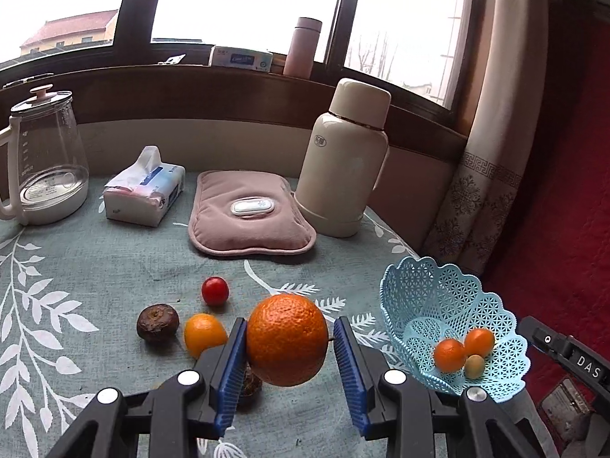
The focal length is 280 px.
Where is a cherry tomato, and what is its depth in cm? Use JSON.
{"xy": [215, 290], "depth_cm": 27.1}
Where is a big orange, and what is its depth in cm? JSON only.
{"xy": [288, 335], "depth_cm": 10.0}
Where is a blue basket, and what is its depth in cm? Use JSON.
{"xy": [428, 302], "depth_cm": 34.0}
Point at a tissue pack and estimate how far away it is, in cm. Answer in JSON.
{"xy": [142, 192], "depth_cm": 33.8}
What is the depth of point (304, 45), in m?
0.507
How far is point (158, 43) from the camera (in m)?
0.468
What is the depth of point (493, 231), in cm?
81.2
